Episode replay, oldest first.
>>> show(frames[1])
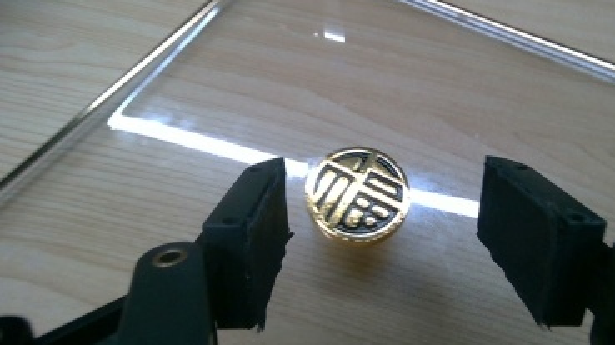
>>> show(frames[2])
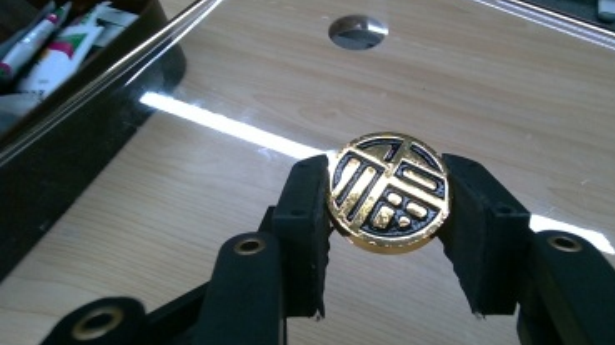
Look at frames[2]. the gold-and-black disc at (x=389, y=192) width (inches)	1
